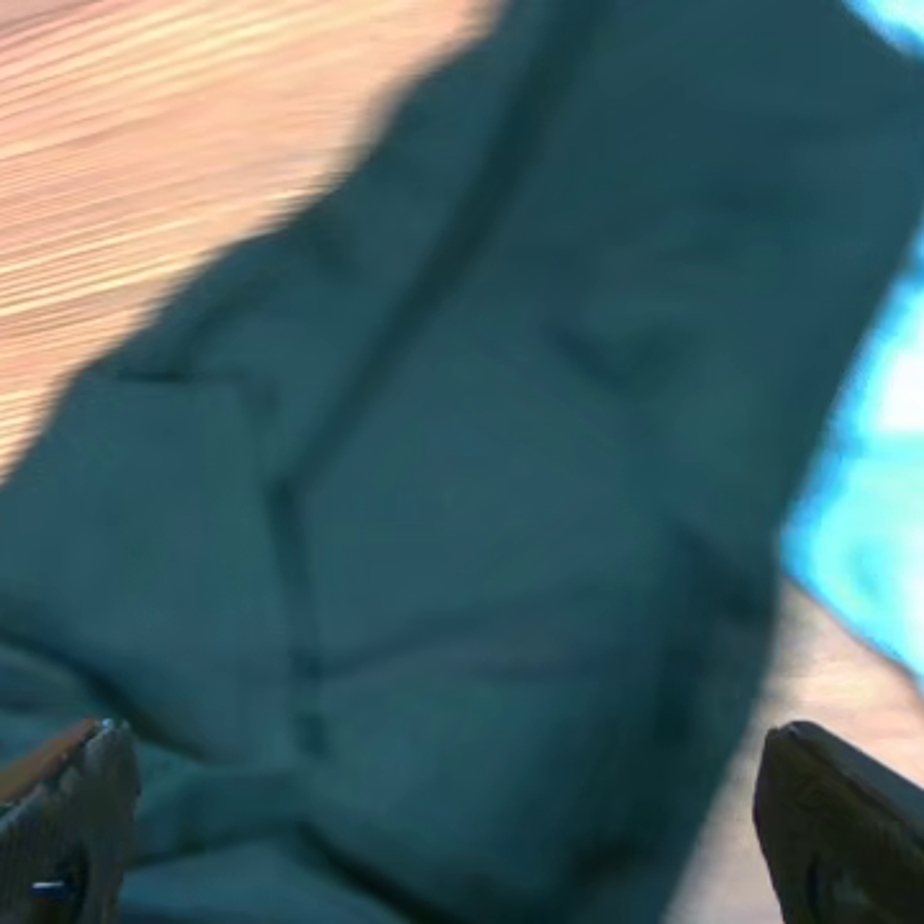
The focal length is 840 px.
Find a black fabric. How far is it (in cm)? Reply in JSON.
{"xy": [368, 542], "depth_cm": 33.7}
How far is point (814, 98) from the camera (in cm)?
33.2
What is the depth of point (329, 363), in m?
0.355
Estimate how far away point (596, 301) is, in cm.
34.1
